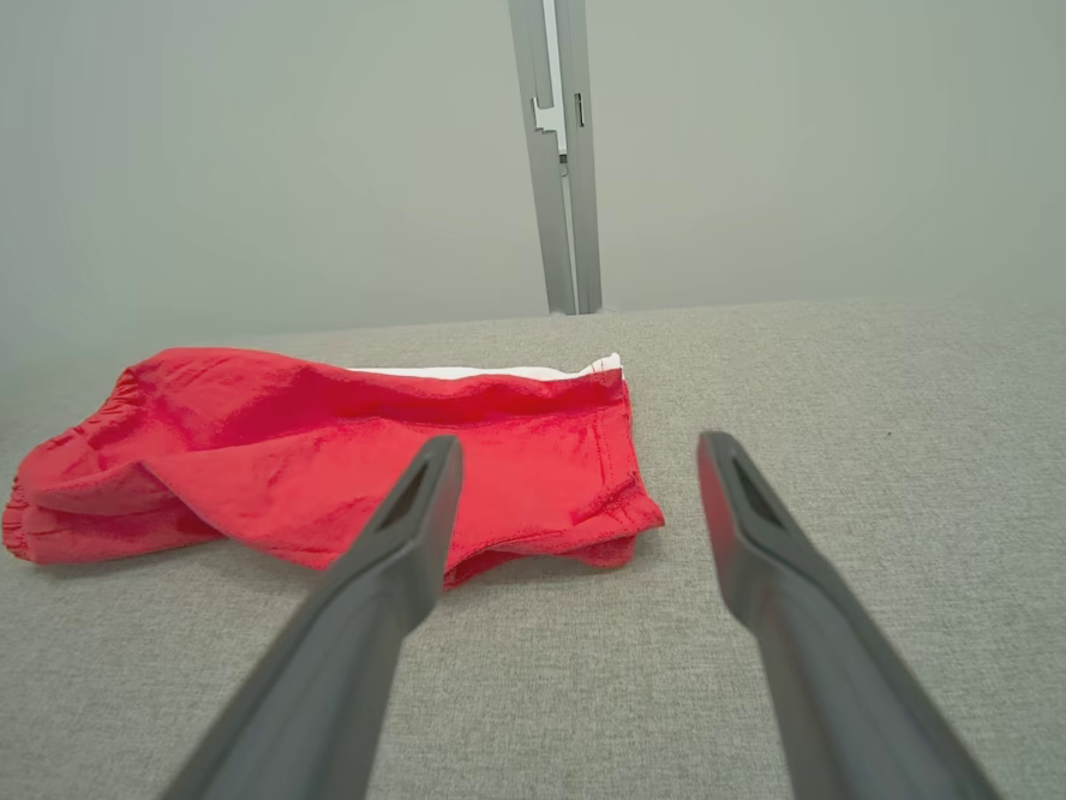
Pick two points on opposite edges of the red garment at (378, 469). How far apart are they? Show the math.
Real size ≈ 29.1 cm
Edge pixels: (31, 451), (642, 483)
Apparent size = √((642 − 31)² + (483 − 451)²) = 612 px
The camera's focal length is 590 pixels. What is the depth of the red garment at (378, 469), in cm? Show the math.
Depth = focal length × real size ÷ apparent size = 590 × 29.1 ÷ 612 = 28.1 cm
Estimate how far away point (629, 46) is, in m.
0.645
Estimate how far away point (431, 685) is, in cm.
22.4
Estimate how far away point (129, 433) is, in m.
0.312
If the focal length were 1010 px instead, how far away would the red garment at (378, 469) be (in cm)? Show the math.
Depth = focal length × real size ÷ apparent size = 1010 × 29.1 ÷ 612 = 48.0 cm
